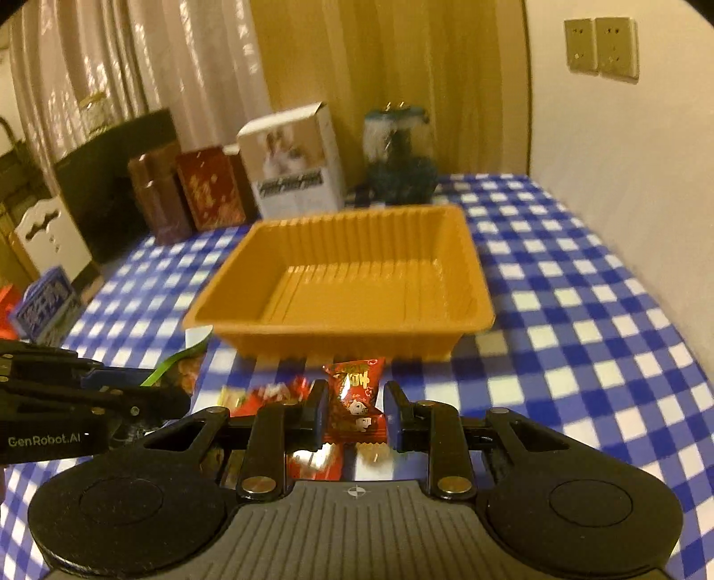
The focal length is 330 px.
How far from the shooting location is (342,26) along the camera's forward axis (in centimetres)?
42.6

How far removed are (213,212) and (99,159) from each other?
49.2cm

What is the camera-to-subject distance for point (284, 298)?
1.303 ft

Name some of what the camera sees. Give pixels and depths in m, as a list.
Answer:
- small red candy packet [357,396]: 0.136 m

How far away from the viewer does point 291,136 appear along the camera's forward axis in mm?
443

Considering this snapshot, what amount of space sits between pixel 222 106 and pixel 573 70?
1397 mm

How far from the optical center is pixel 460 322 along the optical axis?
23.4 centimetres

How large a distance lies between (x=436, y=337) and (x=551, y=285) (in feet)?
0.614

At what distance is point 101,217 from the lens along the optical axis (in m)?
0.752

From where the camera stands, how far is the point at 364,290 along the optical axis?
15.19 inches

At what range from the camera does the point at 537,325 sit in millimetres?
299

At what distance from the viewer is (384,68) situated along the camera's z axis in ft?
1.577

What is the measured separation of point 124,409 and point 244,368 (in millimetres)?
205

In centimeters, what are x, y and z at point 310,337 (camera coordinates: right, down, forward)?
(-3.9, 2.4, 28.2)

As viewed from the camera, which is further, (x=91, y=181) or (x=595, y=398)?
(x=91, y=181)

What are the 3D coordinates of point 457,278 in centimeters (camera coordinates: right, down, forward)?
(10.0, -3.1, 31.9)

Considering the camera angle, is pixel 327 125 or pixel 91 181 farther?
pixel 91 181
